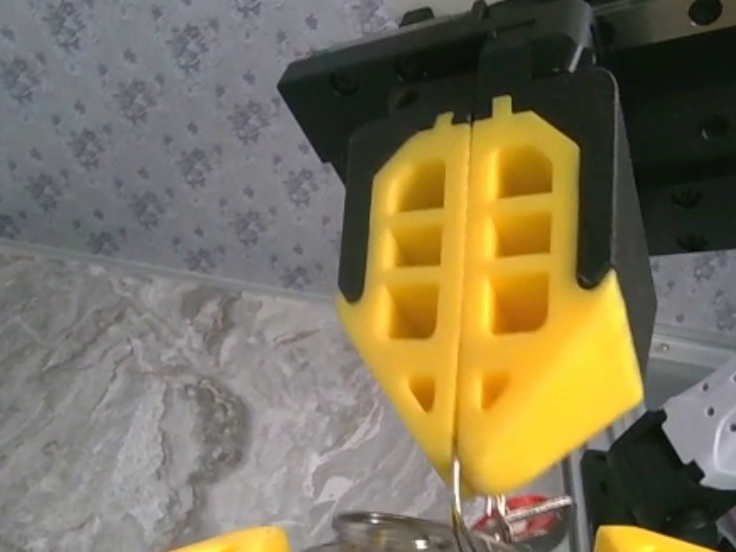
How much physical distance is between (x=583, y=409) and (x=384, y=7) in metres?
0.569

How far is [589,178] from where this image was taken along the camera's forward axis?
106mm

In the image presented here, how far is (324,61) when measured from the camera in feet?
0.497

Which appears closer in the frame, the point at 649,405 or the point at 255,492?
the point at 255,492

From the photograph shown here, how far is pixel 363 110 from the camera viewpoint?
0.153m

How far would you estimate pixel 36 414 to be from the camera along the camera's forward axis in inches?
23.05

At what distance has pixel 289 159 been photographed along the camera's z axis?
0.718 metres

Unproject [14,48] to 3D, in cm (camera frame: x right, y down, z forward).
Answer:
(-34.2, -22.1, 68.8)

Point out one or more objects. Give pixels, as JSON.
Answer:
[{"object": "keyring", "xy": [458, 497]}, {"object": "small silver ring", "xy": [346, 529]}, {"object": "key", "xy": [522, 507]}]

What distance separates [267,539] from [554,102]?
8.4 centimetres

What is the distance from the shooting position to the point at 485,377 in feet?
0.344

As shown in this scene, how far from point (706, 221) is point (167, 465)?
1.657ft

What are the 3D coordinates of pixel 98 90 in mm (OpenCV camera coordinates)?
(-269, -186, 702)

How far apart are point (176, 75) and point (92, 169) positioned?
162 millimetres

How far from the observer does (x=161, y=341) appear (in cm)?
66.7

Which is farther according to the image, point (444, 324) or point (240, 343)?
point (240, 343)

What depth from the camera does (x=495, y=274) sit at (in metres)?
0.109

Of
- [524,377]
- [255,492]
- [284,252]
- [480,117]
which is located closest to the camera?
[524,377]
